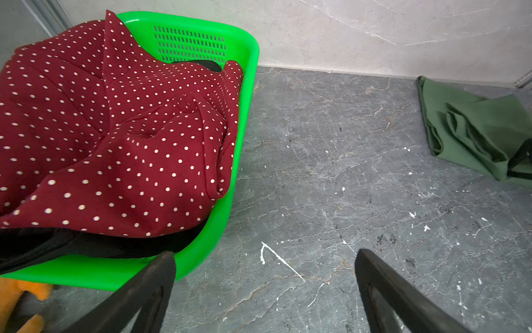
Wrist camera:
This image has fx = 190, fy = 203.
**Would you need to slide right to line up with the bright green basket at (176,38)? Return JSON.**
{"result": false}

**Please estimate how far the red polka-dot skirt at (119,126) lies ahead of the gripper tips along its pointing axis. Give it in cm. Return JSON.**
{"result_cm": 15.8}

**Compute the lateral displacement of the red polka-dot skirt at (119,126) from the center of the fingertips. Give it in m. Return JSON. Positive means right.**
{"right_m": -0.179}

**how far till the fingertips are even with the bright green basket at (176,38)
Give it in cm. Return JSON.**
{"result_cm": 35.1}

